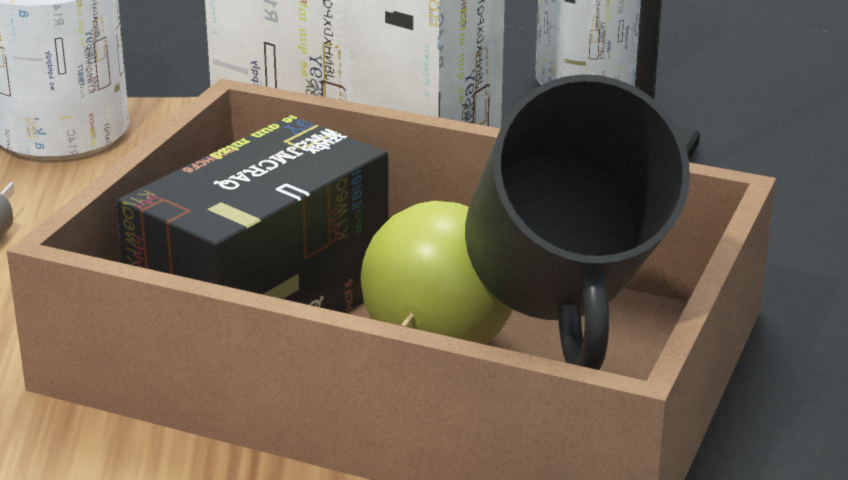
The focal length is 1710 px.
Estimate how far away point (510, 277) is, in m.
0.730
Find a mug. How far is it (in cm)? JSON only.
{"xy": [577, 198], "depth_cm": 77.9}
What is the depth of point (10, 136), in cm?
99.0
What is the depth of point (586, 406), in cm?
67.4
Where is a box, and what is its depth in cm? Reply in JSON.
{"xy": [266, 216], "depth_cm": 77.3}
